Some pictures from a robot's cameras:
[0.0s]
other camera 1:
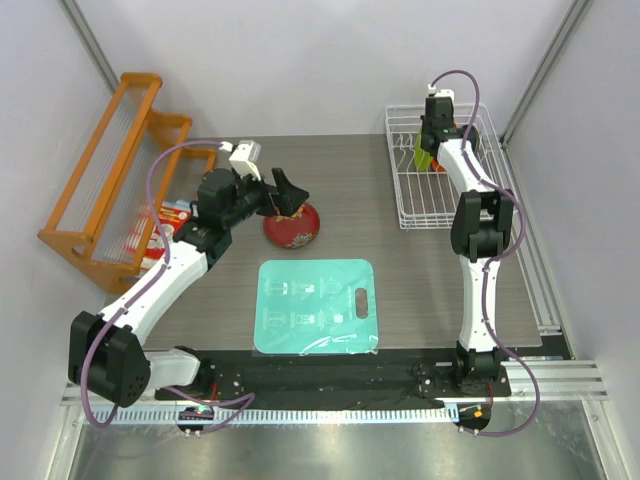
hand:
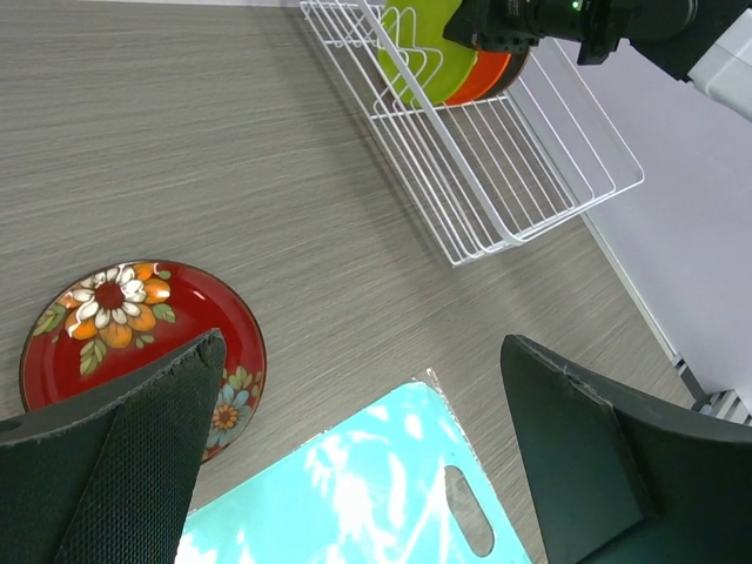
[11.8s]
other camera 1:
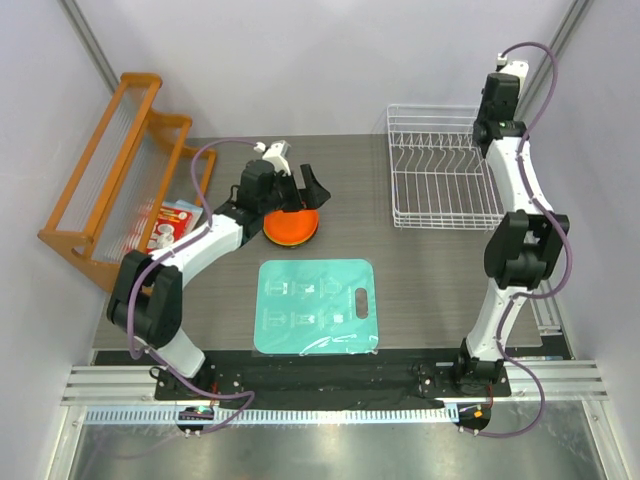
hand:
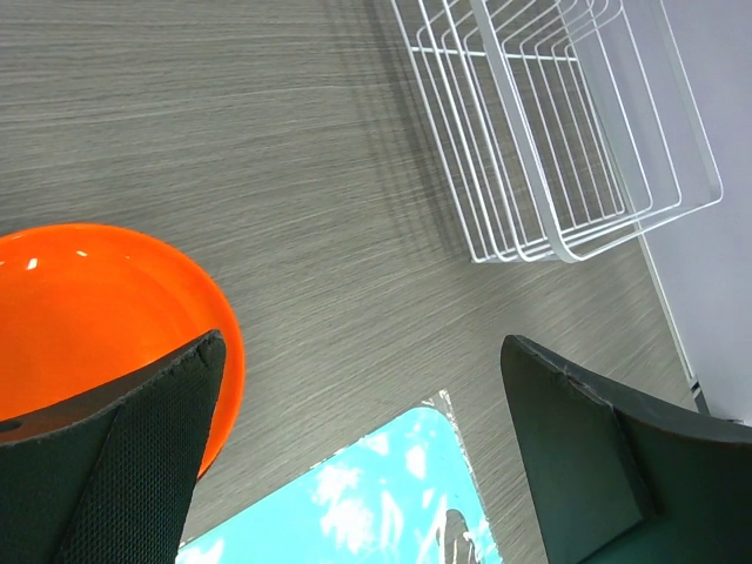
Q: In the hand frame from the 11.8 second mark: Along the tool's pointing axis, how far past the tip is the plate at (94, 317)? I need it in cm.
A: 6.0 centimeters.
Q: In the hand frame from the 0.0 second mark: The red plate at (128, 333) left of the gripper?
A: Yes.
